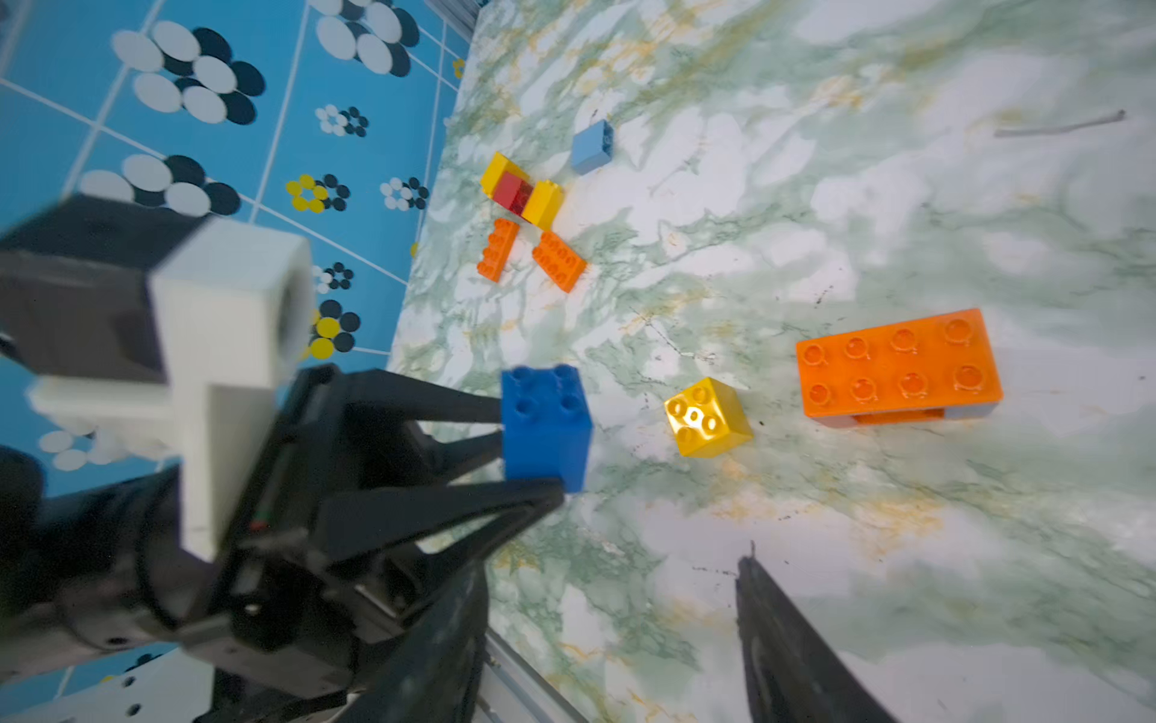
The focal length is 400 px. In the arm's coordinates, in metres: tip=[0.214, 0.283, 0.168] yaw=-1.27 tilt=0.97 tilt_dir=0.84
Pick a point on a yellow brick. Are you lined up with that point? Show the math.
Yellow brick: pixel (705, 417)
Going straight down, the gripper lands at: (792, 540)
Offset right in the image ~ -0.028 m
Offset up in the image ~ 0.059 m
Image right, in the arm's axes = (cos(yaw), sin(yaw)) = (cos(-1.27), sin(-1.27)) = (0.296, -0.955)
Image up, in the arm's axes = (-sin(yaw), cos(yaw)) = (0.955, 0.296)
Move = offset right * image right + offset up * image up = -0.028 * (0.296, -0.955) + 0.059 * (0.955, 0.296) = (0.048, 0.044) m
Target = tip + move = (0.214, 0.283) + (0.048, 0.044) = (0.262, 0.327) m
Length of the move = sqrt(0.048**2 + 0.044**2) = 0.065 m
Lined up (within 0.02 m)? 0.065 >= 0.02, so no
